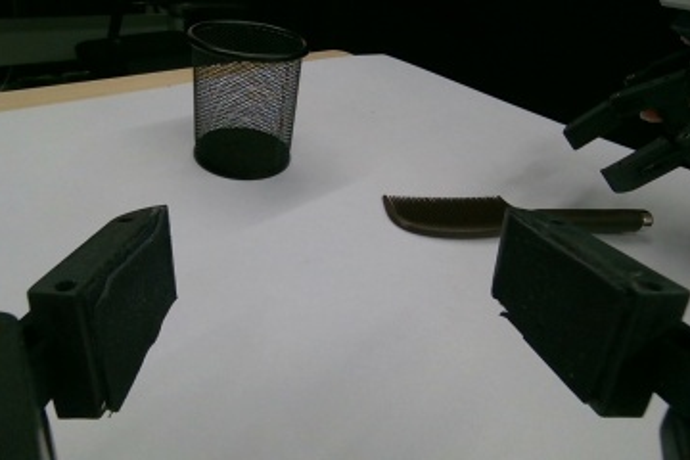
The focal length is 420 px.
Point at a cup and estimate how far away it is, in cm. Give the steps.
Pixel: (259, 85)
Endpoints: (194, 99), (296, 99)
Size in the image = 296 − 194 = 102 px
Actual size ≈ 7.6 cm
Distance from the camera = focal length × actual size / size in the image = 420 × 7.6 / 102 = 31.3 cm
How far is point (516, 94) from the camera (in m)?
1.189
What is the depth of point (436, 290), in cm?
26.5
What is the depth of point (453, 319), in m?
0.247
